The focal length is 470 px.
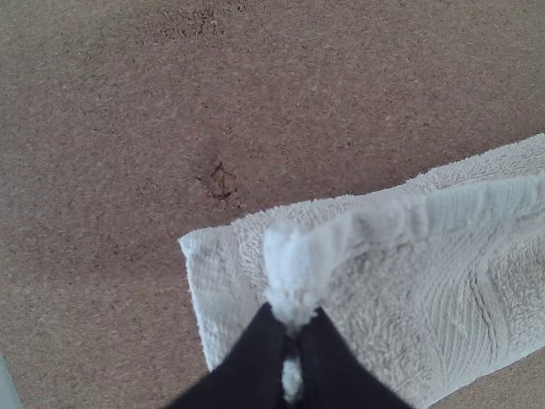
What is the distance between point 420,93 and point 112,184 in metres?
0.135

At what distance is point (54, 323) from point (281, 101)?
0.431 ft

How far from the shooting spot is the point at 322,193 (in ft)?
0.609

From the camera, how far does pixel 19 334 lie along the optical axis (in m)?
0.161

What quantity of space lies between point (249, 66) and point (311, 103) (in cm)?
3.0

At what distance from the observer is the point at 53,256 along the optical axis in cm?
16.6

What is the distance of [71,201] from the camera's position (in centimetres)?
16.9

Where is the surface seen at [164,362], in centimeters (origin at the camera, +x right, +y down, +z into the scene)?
(-5.1, 5.9, 17.2)

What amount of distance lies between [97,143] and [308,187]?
87 mm

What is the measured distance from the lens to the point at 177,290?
0.174 meters

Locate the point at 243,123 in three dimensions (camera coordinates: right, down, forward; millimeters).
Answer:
(-20, -35, 182)

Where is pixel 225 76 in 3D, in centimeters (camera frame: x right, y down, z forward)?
(-2.8, -5.5, 18.2)

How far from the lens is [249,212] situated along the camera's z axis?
0.591ft

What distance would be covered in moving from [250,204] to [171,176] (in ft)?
0.107

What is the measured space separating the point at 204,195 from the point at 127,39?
0.251ft

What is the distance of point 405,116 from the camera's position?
0.635ft

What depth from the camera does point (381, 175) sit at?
19.0 cm

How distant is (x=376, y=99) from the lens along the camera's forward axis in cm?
19.2
